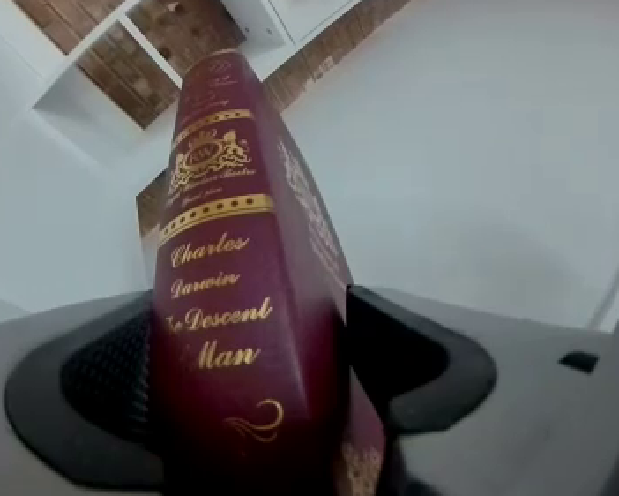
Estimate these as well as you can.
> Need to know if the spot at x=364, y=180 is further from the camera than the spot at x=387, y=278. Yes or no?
yes
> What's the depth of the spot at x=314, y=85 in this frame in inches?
35.4
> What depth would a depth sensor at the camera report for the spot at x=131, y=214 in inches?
17.9
